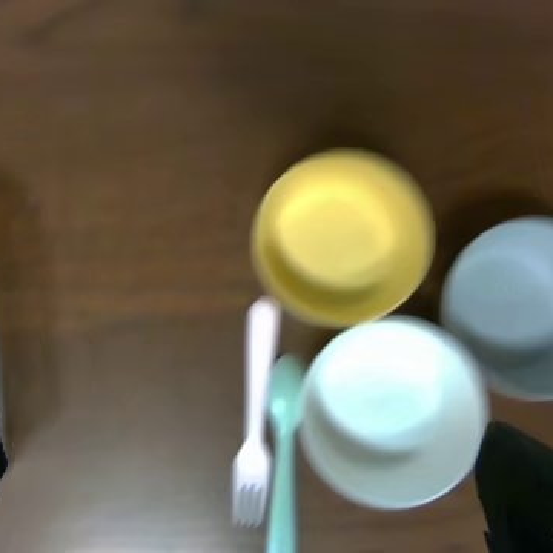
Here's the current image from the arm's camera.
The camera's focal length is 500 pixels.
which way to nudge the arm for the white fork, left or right right
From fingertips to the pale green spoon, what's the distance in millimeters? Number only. 283
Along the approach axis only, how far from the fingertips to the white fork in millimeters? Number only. 199
